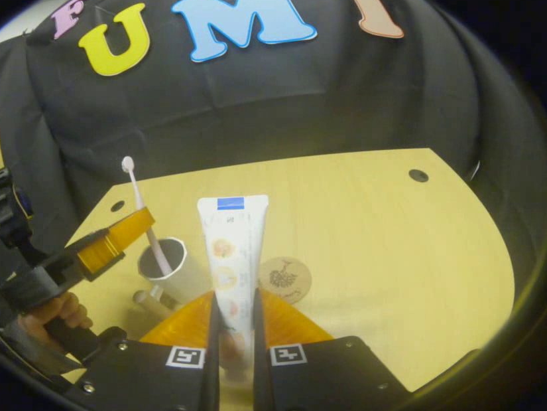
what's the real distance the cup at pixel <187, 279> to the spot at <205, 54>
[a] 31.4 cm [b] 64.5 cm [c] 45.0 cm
b
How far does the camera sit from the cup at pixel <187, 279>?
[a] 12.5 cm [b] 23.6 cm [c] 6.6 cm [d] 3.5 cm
b
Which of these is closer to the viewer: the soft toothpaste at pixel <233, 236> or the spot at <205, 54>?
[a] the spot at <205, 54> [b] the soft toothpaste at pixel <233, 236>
b
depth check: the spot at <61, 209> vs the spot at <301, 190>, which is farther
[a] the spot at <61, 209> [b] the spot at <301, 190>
a
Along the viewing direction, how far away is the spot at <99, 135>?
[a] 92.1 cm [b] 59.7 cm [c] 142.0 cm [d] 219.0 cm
b
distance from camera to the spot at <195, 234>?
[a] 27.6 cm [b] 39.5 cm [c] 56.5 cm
b
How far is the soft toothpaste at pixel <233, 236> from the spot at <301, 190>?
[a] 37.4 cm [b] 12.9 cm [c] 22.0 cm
a
